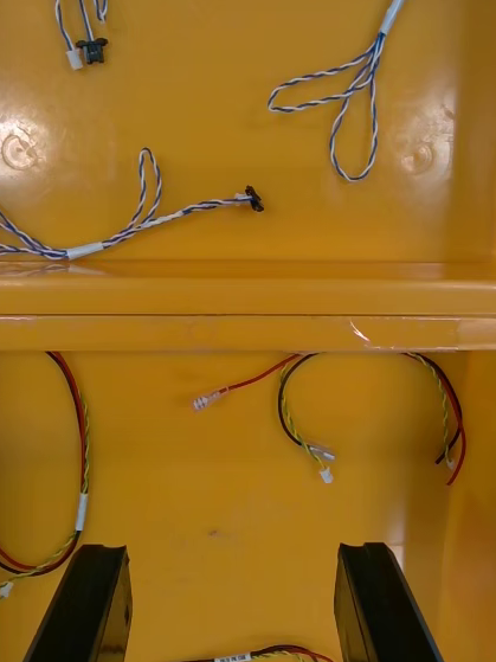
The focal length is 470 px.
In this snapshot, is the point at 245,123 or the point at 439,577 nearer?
the point at 245,123

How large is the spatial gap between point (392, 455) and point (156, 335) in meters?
0.169

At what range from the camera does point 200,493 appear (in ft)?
0.915

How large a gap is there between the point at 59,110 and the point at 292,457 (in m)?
0.228

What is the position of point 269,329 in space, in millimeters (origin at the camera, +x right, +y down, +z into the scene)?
(9, 0, 198)

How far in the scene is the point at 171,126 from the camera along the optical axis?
0.783 feet

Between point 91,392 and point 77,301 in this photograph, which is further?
point 91,392

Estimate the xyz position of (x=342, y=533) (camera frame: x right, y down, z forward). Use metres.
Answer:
(0.059, 0.126, 0.290)

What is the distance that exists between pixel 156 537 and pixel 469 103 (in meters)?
0.302

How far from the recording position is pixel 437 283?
200 mm

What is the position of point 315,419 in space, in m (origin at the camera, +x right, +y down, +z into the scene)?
(0.039, 0.052, 0.275)

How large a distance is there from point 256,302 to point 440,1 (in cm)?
18.5

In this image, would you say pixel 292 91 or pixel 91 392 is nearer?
pixel 292 91

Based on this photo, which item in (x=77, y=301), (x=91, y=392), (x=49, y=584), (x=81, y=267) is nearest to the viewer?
(x=77, y=301)

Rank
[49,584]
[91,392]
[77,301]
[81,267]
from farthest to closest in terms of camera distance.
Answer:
[49,584], [91,392], [81,267], [77,301]

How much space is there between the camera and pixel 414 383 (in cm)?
27.5

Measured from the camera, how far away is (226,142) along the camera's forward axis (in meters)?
0.242

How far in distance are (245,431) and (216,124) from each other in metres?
0.169

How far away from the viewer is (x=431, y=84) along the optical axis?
0.243 metres

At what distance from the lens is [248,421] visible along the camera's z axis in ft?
0.893

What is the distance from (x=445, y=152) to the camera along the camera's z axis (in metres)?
0.250

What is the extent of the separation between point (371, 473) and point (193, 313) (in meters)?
0.162

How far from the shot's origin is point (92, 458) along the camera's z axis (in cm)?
27.0
